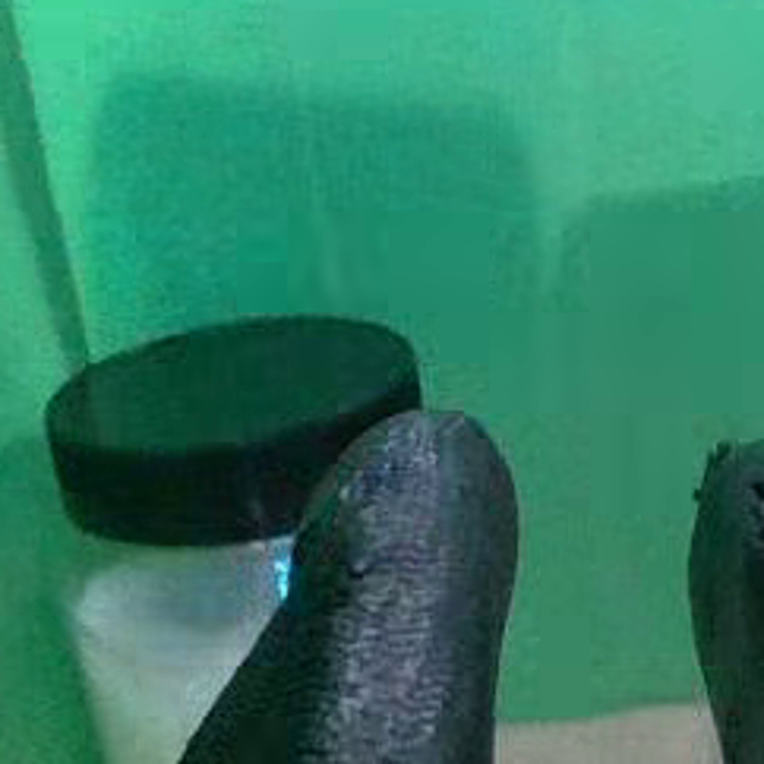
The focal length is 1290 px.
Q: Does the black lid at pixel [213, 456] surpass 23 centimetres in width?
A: No
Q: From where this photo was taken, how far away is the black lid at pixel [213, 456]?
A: 33.5 centimetres
